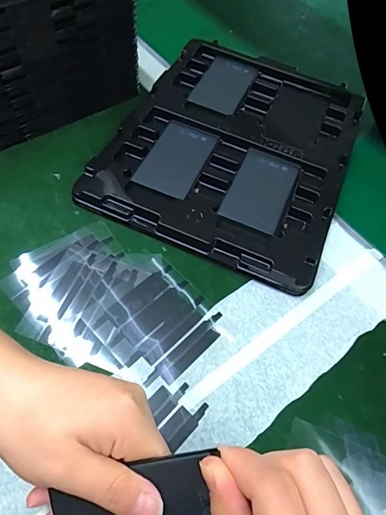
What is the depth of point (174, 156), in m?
0.348
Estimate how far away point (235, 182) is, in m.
0.360
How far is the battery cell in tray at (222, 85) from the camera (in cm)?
41.6
